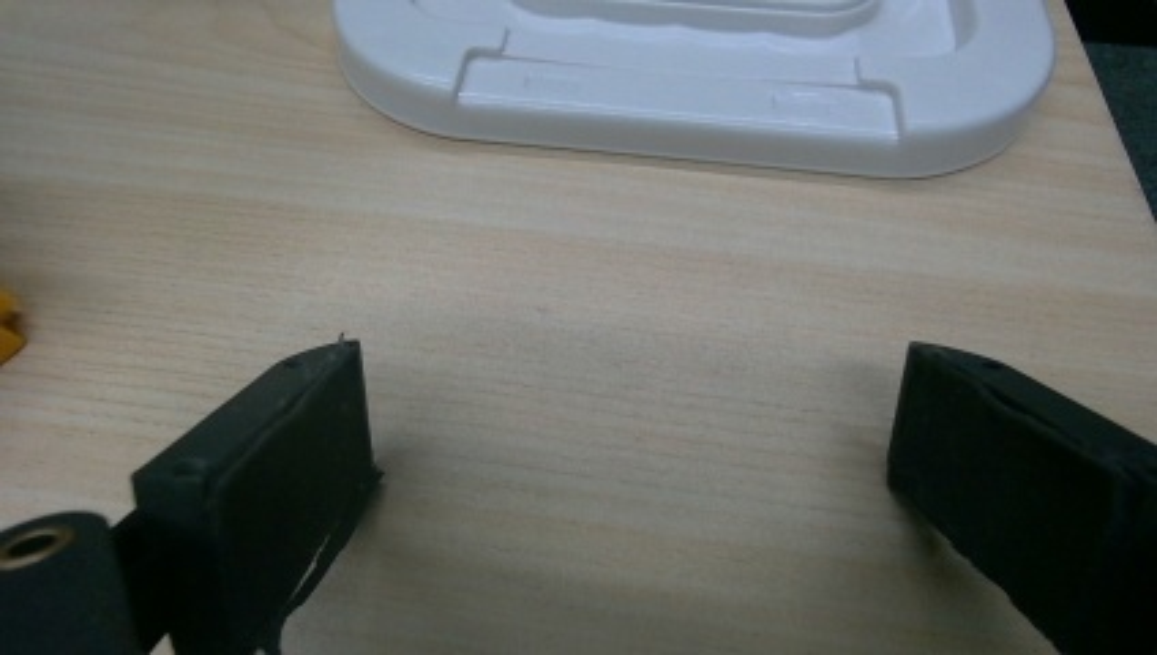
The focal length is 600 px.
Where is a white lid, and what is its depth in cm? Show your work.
Pixel: (683, 94)
Opposite edges: (356, 88), (1043, 88)
Size in pixels = 1043 - 356 = 687 px
Physical size ~ 14.8 cm
Depth = focal length * physical size / size in pixels = 600 * 14.8 / 687 = 12.9 cm
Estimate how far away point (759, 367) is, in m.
0.107
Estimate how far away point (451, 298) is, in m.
0.114
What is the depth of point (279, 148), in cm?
13.3
